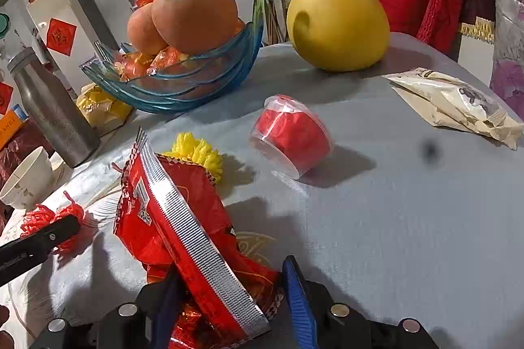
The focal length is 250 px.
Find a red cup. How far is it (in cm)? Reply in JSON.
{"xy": [290, 134], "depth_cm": 13.8}
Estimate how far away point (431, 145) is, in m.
0.143
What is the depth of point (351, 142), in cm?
17.2
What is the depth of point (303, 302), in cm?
8.4
